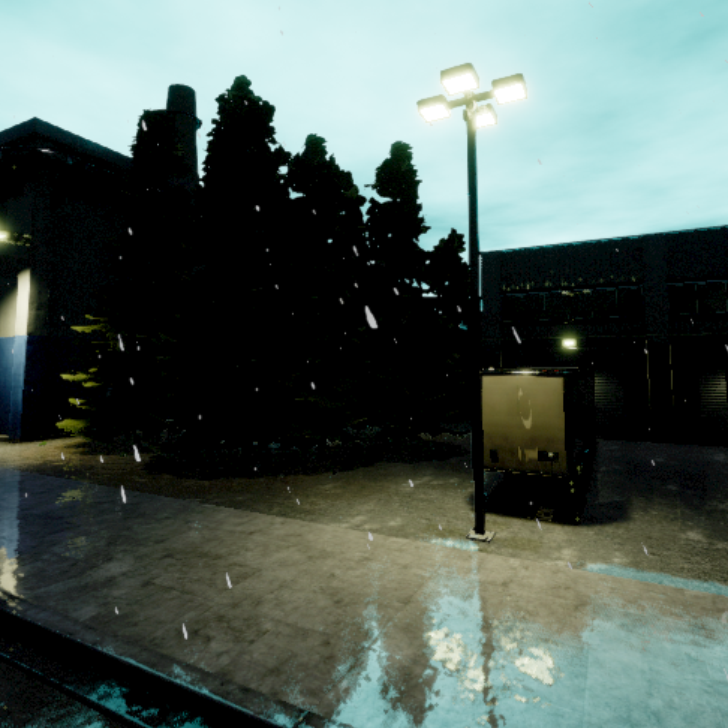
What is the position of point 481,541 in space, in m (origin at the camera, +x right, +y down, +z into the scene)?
(2.48, 3.67, 10.46)

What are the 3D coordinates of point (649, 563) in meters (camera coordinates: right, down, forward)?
(5.34, 3.68, 9.31)

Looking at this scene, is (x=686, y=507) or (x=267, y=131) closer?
(x=686, y=507)

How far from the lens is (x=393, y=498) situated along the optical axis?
13.8 metres

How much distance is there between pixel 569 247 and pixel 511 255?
9.97ft

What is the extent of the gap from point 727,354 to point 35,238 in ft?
111

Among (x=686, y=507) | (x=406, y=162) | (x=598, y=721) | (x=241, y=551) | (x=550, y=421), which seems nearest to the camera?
(x=598, y=721)

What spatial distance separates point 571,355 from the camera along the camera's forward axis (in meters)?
25.4

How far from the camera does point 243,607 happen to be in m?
7.41

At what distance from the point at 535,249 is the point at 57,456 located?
24911 millimetres

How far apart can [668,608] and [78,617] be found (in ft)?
27.8

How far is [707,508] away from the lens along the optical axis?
503 inches

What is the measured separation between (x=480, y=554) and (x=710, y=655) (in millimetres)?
3752

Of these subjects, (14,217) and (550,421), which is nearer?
(550,421)

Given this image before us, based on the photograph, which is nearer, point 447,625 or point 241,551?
point 447,625

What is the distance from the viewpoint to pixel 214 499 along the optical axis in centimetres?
1371

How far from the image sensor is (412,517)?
12088 mm

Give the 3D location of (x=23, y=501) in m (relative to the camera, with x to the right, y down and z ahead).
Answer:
(-8.98, 3.54, 13.05)

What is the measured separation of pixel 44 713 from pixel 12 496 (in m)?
9.92

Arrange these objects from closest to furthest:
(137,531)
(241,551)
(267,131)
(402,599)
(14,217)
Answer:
(402,599) < (241,551) < (137,531) < (267,131) < (14,217)

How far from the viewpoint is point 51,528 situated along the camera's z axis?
10.9 meters

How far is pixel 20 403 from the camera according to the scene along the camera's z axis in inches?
926

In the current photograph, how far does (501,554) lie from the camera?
9.76 m
